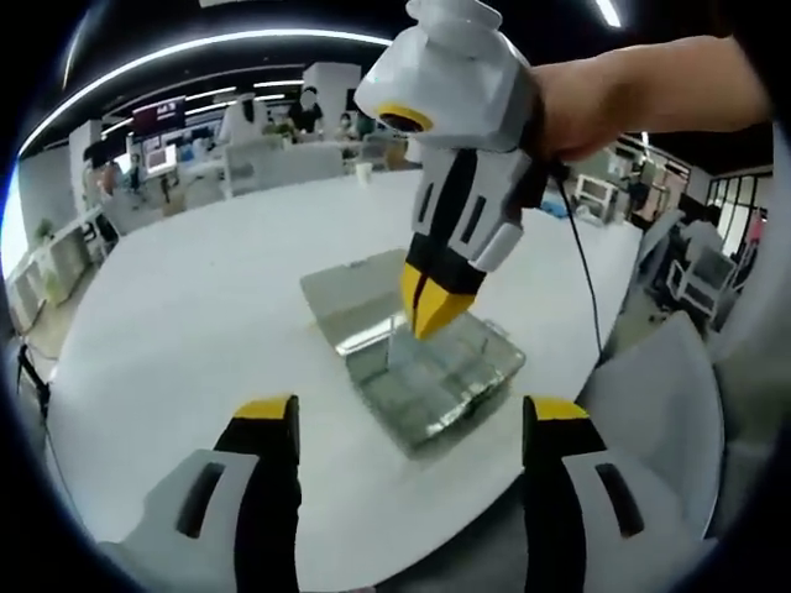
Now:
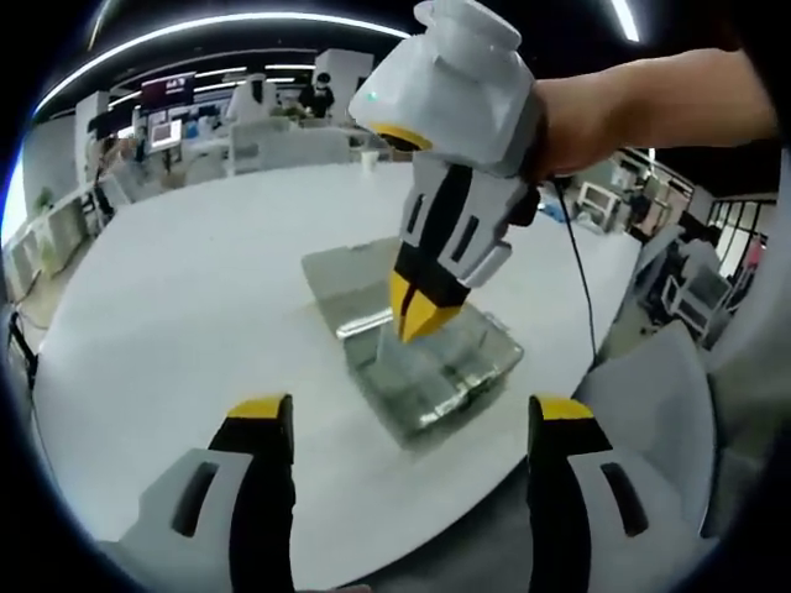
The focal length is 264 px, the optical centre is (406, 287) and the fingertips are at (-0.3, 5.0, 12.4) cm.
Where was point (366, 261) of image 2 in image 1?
[364, 277]
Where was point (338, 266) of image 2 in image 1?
[336, 284]
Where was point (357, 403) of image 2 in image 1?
[361, 417]
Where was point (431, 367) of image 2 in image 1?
[434, 378]
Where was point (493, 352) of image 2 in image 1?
[496, 358]
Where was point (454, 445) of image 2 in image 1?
[460, 453]
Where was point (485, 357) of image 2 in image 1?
[487, 364]
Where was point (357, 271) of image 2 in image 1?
[356, 287]
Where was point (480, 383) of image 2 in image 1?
[483, 391]
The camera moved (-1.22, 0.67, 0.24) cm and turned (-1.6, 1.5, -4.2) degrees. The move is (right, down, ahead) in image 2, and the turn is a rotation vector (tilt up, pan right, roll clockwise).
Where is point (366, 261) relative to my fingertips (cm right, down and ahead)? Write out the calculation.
In image 1: (364, 277)
Lens distortion: small
With the camera's turn undone = (364, 277) rotated by (1.6, -1.5, 4.2) degrees = (358, 266)
Parallax in x = 358 − 366 = -8 px, too small to triangulate
Depth ≈ 33.8 cm
Right of the camera = (x − centre x) × depth ÷ focal length = (366 − 406) × 33.8 ÷ 264 = -5.1 cm
Down from the camera = (y − centre y) × depth ÷ focal length = (261 − 287) × 33.8 ÷ 264 = -3.3 cm
Offset = (right, down, depth) − fingertips = (-5.1, -3.3, 33.8) − (-0.3, 5.0, 12.4) = (-4.8, -8.3, 21.4) cm
If I closed now, would that point be between the fingertips? no
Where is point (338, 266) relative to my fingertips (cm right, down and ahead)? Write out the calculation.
In image 1: (336, 284)
Lens distortion: small
With the camera's turn undone = (336, 284) rotated by (1.6, -1.5, 4.2) degrees = (329, 271)
Parallax in x = 329 − 338 = -9 px, too small to triangulate
Depth ≈ 31.7 cm
Right of the camera ≈ -8.4 cm
Down from the camera ≈ -2.6 cm
Offset = (right, down, depth) − fingertips = (-8.4, -2.6, 31.7) − (-0.3, 5.0, 12.4) = (-8.1, -7.6, 19.3) cm
If I closed now, would that point be between the fingertips? no
